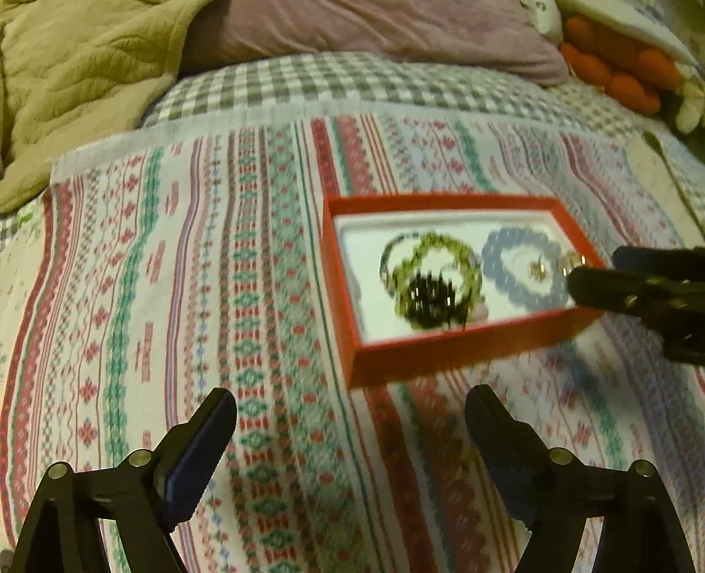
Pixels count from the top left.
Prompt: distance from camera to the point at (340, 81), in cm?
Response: ~31.4 centimeters

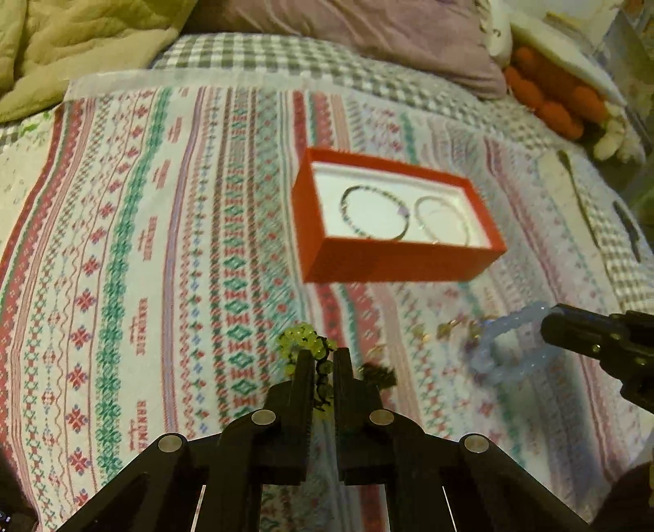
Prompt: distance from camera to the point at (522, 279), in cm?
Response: ~30.6 centimeters

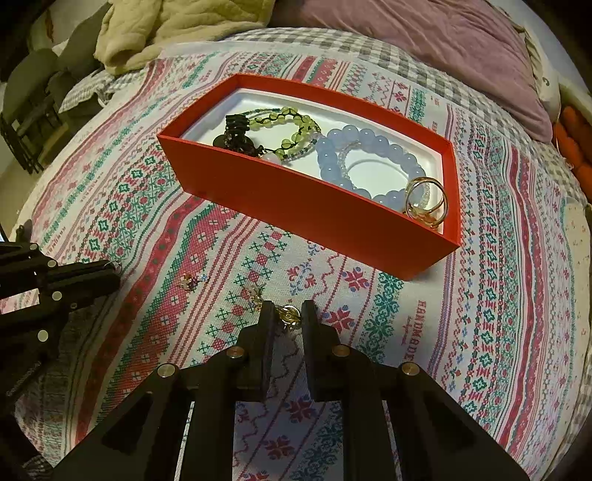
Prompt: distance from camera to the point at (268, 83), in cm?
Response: ~14.6 centimeters

